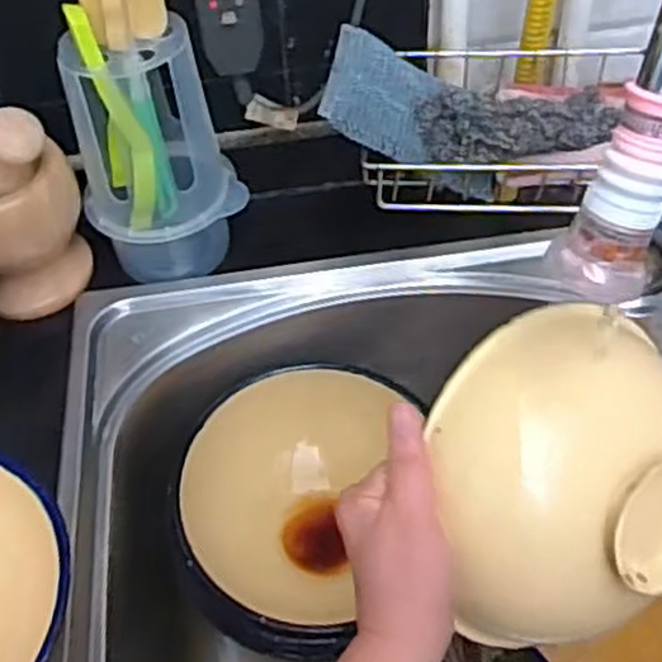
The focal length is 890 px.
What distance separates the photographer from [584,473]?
1.577 ft

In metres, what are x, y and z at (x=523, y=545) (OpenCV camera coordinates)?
(0.098, 0.109, 0.469)

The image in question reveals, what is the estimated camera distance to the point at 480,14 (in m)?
0.65

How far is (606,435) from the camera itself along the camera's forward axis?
48.3cm

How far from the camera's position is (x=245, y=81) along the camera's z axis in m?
0.65

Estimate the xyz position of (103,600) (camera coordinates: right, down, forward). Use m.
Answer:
(-0.133, 0.156, 0.519)

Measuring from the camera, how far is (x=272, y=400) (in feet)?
2.21

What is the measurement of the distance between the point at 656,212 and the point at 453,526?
192 mm

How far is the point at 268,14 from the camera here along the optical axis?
624 mm

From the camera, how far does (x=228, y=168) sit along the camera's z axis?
0.67 meters

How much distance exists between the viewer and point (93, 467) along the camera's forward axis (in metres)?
0.57

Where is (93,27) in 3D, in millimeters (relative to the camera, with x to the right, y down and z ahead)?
(-150, -192, 543)

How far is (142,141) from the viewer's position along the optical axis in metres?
0.59
